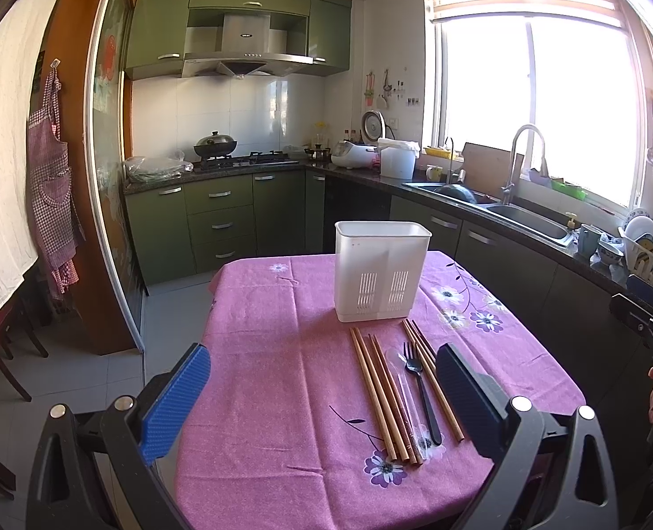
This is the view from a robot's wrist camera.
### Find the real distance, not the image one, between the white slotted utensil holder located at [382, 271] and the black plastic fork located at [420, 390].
7.3 in

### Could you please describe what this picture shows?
A robot's or hand-held device's grippers reach toward a cloth-covered table holding chopsticks, a dark fork and a white slotted container, with green cabinets, a stove and a sink behind.

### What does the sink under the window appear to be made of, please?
Stainless steel

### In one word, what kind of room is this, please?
Kitchen

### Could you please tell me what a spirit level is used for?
A spirit level is used to check whether a surface is perfectly horizontal or vertical.

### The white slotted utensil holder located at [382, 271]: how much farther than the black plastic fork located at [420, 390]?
3.5 in

